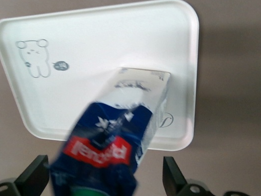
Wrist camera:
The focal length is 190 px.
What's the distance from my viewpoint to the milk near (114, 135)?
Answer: The milk near (114, 135) appears at a camera distance of 13.8 centimetres.
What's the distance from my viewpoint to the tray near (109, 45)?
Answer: The tray near (109, 45) appears at a camera distance of 27.1 centimetres.
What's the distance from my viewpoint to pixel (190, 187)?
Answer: Pixel (190, 187) appears at a camera distance of 11.0 centimetres.
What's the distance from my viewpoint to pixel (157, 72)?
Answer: Pixel (157, 72) appears at a camera distance of 26.6 centimetres.
